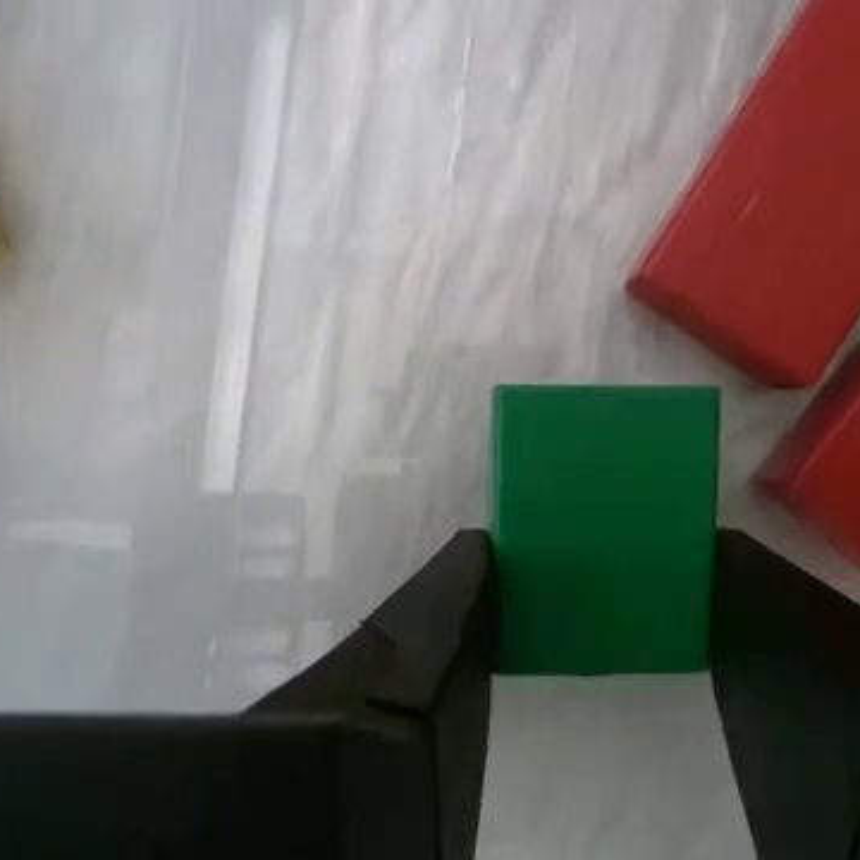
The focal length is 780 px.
[request] Would a finger opening of 0.055 meters be wide enough for the small green block at 603,481?
[reply] yes
[request] Which direction must the small green block at 603,481 be moved, horizontally, to be centred in the photograph?
[reply] left
